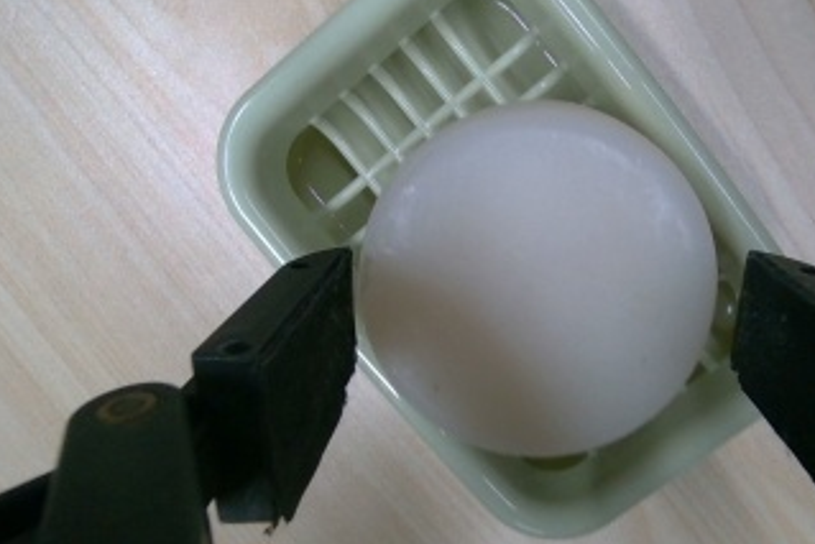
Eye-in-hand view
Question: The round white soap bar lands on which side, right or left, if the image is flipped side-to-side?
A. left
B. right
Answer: A

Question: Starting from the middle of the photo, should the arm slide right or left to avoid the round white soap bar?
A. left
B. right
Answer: A

